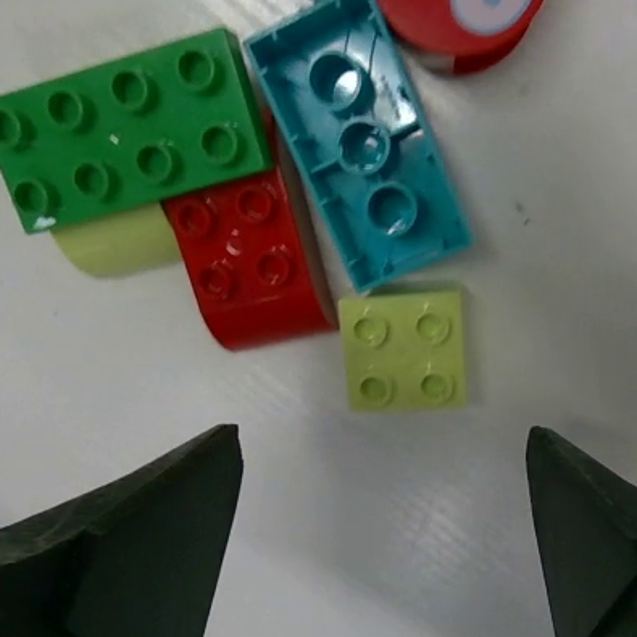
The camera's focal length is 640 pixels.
Would shifting the red lego at x=242, y=231 a little to the right in the picture bring it closer to the yellow-green brick at x=400, y=339 there? Answer: yes
If a flashlight at the red lego at x=242, y=231 were aimed straight at the yellow-green brick at x=400, y=339, which way across the photo would its beam point, left or right? Answer: right
Cutting away the image from the top down, is the red lego at x=242, y=231 gone before the yellow-green brick at x=400, y=339? Answer: yes
Suppose a haze effect is added that grows stronger toward the bottom of the picture; which of the red lego at x=242, y=231 or the yellow-green brick at x=400, y=339 looks hazier? Answer: the yellow-green brick
